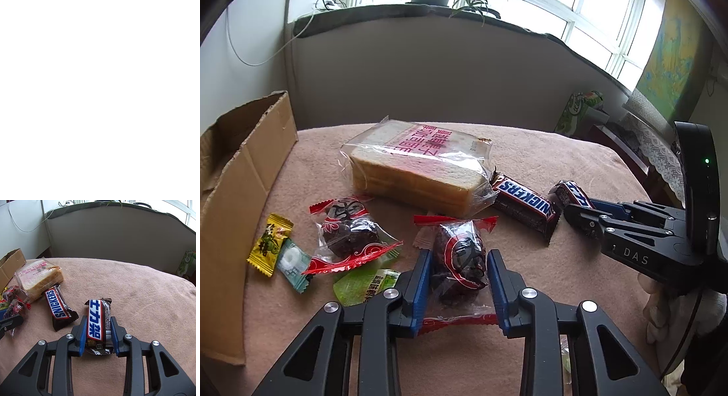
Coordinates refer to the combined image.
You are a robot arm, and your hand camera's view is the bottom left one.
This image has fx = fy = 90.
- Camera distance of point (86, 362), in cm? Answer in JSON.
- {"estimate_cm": 9.7}
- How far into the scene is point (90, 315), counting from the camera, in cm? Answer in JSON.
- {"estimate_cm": 11.4}
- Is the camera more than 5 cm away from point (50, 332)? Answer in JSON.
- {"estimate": true}
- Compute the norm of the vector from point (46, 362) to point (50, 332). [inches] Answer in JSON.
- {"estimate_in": 2.8}
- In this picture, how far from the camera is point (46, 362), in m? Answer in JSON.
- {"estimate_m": 0.054}
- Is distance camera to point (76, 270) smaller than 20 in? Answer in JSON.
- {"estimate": true}
